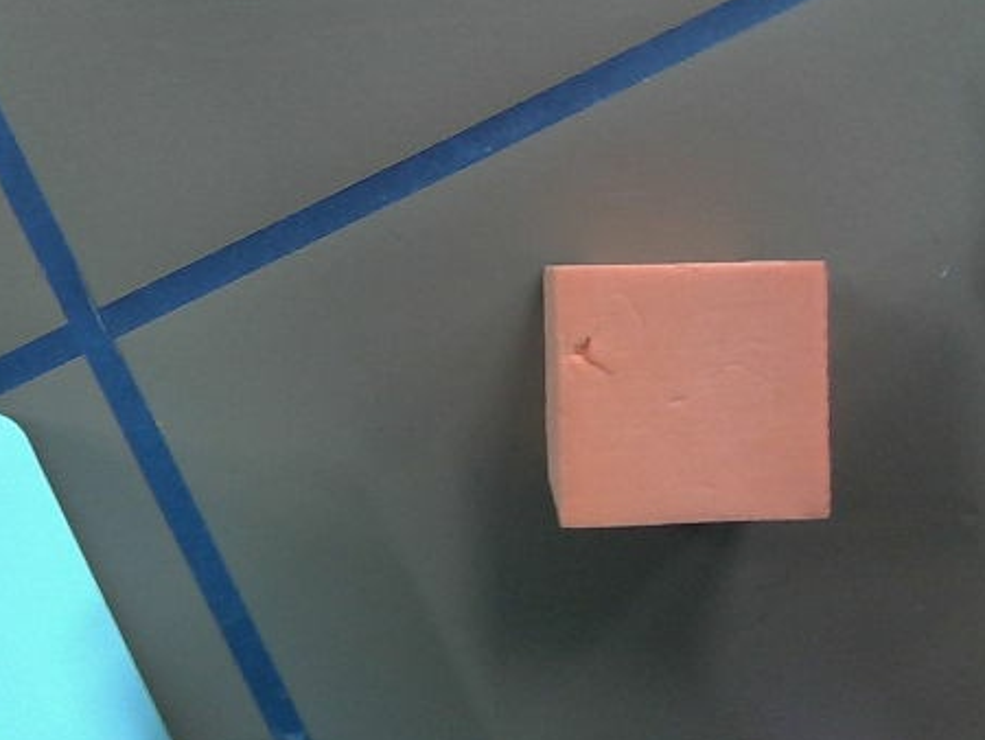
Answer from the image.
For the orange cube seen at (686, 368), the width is 2.5 in.
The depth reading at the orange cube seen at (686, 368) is 9.3 in.
